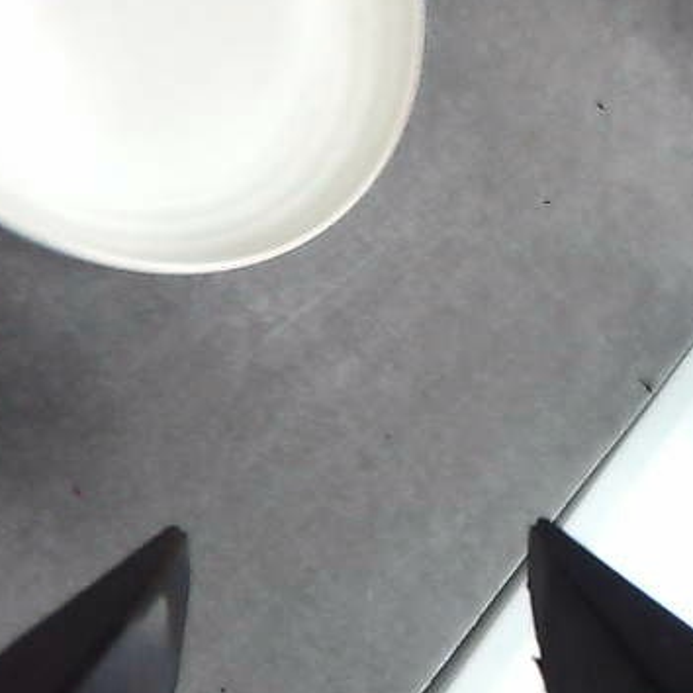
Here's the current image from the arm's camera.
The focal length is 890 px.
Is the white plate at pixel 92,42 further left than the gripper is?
yes
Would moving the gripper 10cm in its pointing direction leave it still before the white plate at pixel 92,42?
yes
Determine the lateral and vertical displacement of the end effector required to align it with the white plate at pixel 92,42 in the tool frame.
left by 9.9cm and up by 5.7cm
